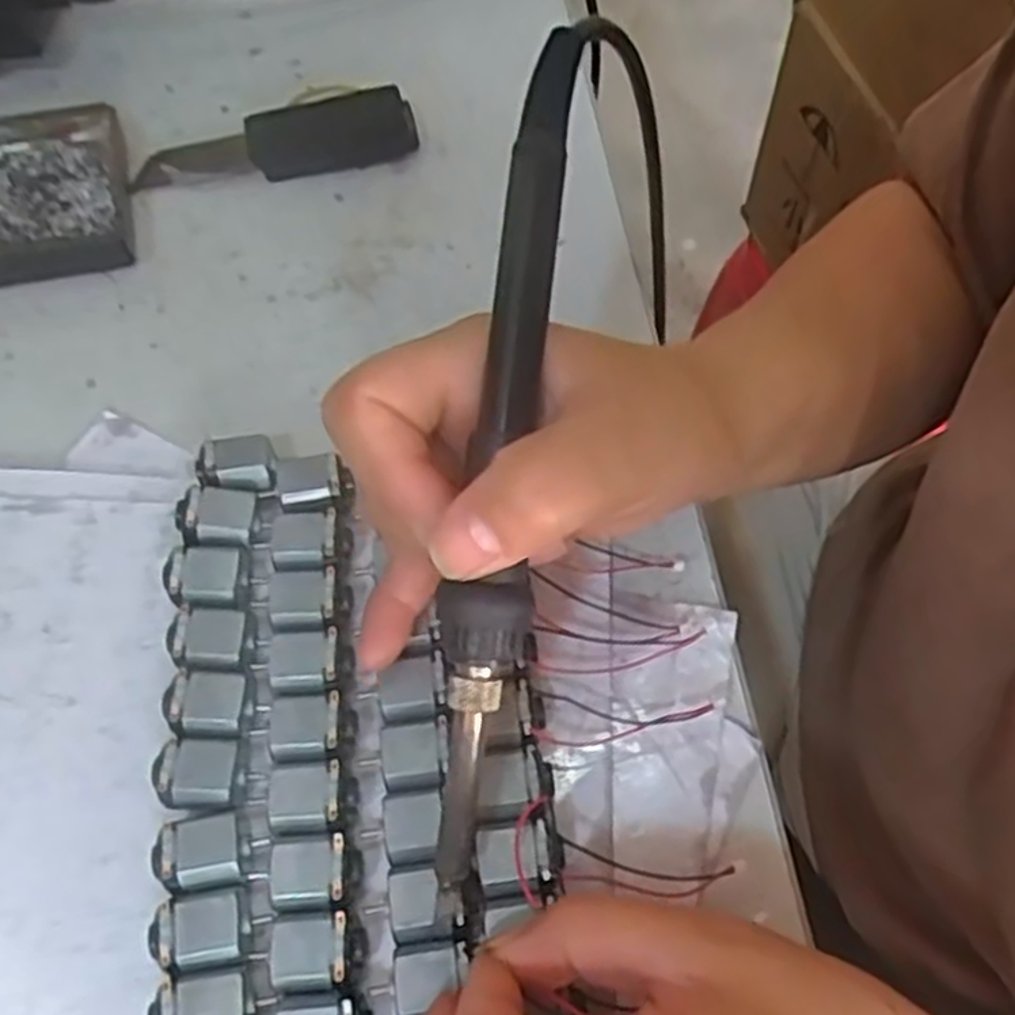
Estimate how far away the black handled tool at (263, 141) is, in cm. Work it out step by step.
Edge pixels: (133, 179), (414, 119)
True span across the view ≈ 11.1 cm
Span in the image = √((414 − 133)² + (179 − 119)²) = 287 px
Focal length ≈ 960 px
Depth = focal length × true span / span in the image = 960 × 11.1 / 287 = 37.1 cm
